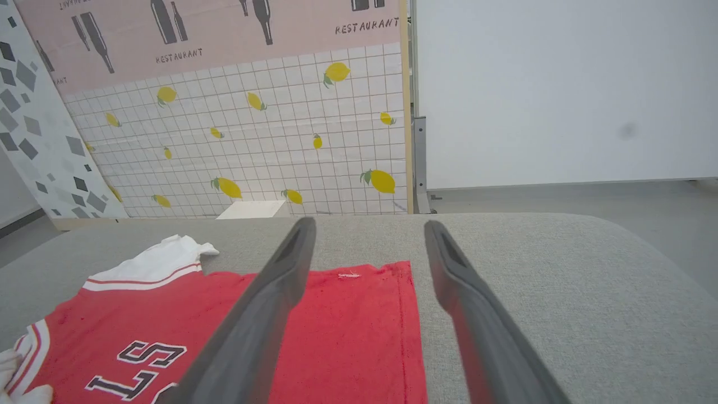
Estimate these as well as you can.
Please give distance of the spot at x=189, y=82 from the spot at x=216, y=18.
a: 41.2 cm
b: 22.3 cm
b
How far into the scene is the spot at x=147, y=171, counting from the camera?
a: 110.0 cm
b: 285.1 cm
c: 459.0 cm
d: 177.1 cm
a
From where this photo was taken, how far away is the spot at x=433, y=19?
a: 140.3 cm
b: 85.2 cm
b
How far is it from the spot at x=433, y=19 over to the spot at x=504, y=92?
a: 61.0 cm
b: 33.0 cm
b
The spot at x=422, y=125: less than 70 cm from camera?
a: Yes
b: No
b
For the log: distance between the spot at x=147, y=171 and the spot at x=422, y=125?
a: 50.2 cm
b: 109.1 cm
b
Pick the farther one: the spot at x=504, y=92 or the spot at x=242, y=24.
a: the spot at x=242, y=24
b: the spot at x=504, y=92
b
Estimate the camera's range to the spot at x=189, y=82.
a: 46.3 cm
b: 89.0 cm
b
